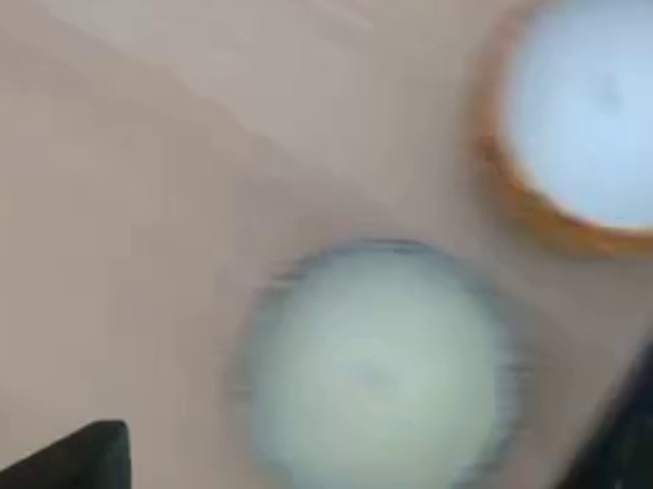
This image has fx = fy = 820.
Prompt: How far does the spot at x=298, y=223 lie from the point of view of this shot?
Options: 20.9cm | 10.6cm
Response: 20.9cm

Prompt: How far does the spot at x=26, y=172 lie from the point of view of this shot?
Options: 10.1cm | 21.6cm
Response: 21.6cm

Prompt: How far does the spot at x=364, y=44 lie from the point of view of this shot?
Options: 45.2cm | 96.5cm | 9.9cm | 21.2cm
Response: 21.2cm

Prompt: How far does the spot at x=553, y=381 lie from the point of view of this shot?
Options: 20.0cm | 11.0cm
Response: 20.0cm

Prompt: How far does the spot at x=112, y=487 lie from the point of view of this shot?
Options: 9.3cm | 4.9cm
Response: 9.3cm

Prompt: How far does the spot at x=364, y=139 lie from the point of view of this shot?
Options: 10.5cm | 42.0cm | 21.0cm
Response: 21.0cm

